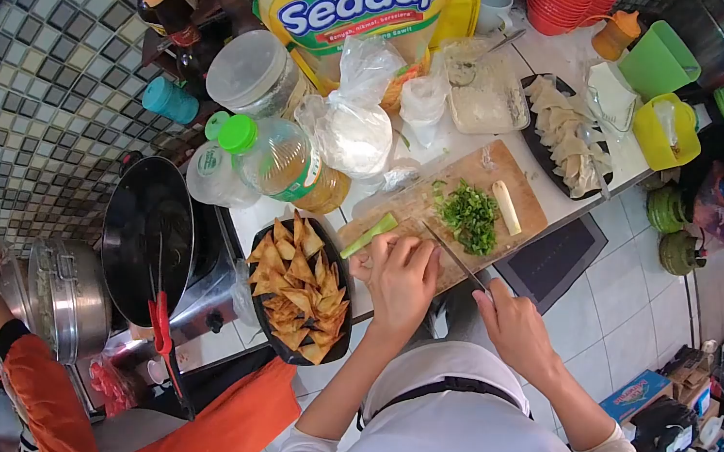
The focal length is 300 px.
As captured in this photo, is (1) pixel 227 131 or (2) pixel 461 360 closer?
(1) pixel 227 131

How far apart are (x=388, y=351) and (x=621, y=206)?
5.146 ft

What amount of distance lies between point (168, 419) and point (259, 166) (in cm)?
73.6

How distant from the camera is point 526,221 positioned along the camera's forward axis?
338mm

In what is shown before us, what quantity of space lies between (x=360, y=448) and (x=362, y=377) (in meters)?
0.103

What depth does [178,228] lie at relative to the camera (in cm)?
54.7

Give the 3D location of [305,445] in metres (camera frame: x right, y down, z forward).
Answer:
(-0.075, 0.261, 0.284)

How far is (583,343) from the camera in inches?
44.11

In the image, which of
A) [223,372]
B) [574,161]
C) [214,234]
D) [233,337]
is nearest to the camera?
[574,161]

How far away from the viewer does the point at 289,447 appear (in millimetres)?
279

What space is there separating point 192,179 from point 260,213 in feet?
0.433

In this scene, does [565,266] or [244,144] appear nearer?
[244,144]

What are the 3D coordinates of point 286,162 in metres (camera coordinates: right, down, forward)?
(-0.069, -0.058, 0.261)

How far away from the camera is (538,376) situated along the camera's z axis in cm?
24.3

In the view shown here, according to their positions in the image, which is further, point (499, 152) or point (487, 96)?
point (487, 96)

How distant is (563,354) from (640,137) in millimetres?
1266

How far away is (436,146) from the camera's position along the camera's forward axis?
0.423 metres

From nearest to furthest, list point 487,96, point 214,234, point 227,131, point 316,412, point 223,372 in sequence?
point 227,131
point 316,412
point 487,96
point 214,234
point 223,372

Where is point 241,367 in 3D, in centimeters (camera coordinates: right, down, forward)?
(-49.5, 55.1, 102.7)

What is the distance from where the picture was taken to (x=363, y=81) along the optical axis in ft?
0.783

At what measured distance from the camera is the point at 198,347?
2.226 feet

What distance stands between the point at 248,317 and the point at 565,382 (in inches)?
21.80

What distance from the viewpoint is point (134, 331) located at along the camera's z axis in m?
0.578
